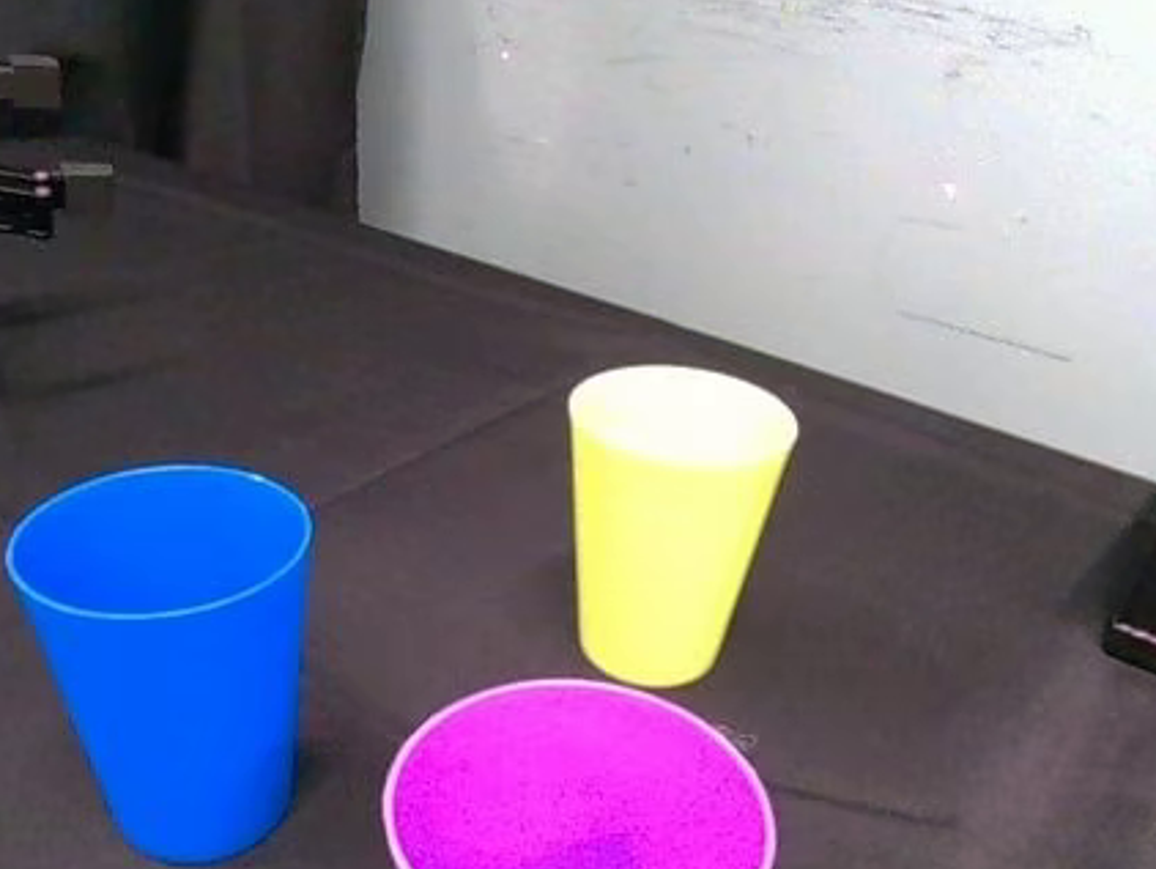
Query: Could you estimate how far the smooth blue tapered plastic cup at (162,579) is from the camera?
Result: approximately 27.0 centimeters
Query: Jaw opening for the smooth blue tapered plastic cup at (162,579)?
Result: approximately 5.5 centimeters
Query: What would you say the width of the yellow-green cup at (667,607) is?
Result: approximately 5.2 centimeters
